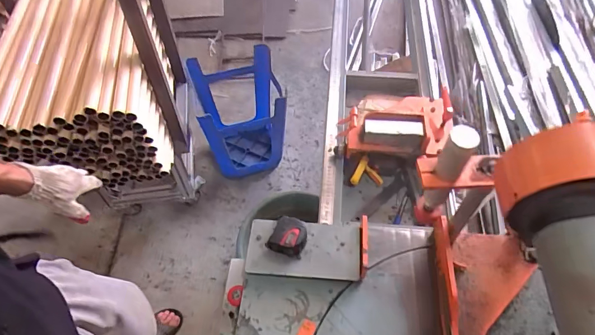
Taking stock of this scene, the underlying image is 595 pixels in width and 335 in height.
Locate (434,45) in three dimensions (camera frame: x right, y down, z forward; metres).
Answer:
(0.691, -0.615, 2.006)

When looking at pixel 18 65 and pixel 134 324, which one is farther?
pixel 18 65

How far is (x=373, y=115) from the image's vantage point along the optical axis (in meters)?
0.884

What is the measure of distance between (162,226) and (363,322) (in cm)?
108.3

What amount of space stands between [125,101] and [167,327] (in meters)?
0.738

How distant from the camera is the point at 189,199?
1562 mm

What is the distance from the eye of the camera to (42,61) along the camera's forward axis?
3.850 feet

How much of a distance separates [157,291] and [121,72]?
2.566 ft

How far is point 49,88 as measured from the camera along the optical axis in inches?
45.64

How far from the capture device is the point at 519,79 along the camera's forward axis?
175.5 centimetres

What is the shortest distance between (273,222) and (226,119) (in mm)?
1185

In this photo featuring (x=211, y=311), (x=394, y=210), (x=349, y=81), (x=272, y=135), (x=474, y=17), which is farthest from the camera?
(x=474, y=17)

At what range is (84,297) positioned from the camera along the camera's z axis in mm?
636

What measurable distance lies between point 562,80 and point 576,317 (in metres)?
1.734

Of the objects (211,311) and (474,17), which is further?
(474,17)

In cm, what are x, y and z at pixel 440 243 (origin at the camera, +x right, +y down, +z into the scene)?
(25.6, 13.7, 71.4)

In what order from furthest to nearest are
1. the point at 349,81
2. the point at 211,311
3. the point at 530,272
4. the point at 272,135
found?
1. the point at 272,135
2. the point at 211,311
3. the point at 349,81
4. the point at 530,272

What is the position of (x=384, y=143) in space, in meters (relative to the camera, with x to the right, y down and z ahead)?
(0.194, -0.053, 0.886)

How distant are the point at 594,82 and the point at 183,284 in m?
1.913

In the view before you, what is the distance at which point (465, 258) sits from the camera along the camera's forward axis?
729 mm

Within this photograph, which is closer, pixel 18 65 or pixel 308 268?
pixel 308 268

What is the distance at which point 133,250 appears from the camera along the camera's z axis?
1.480 m

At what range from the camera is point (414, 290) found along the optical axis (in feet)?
2.328
